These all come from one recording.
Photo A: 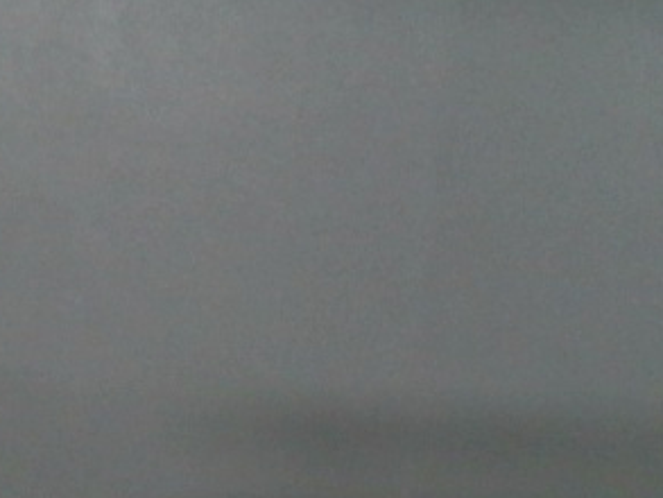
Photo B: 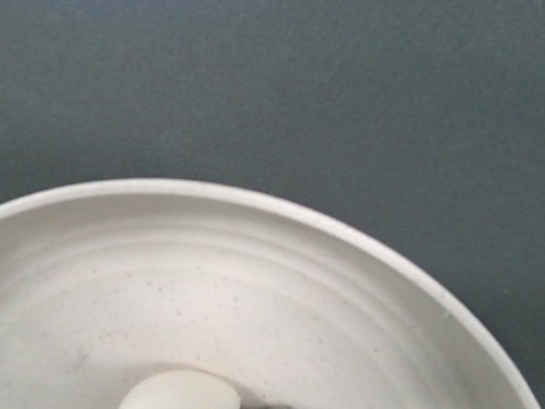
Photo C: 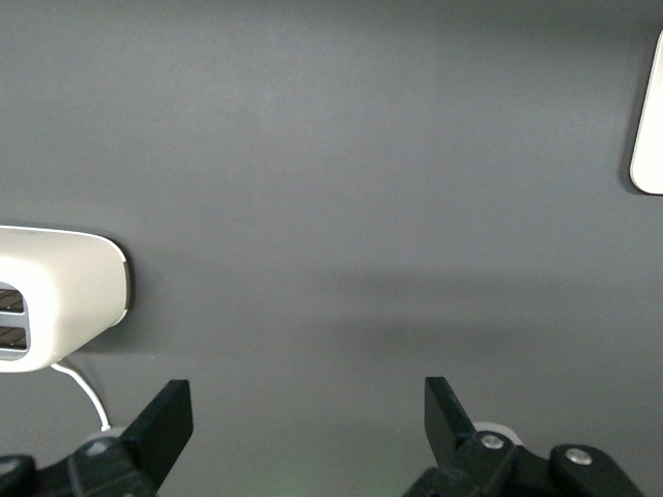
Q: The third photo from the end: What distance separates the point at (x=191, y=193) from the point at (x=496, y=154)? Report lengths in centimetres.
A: approximately 19.5 cm
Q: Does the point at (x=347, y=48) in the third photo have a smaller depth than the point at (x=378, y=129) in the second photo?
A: no
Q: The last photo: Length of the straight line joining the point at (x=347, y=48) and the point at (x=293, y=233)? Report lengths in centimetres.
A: approximately 25.0 cm
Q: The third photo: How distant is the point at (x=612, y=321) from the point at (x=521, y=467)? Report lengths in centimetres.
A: approximately 60.4 cm
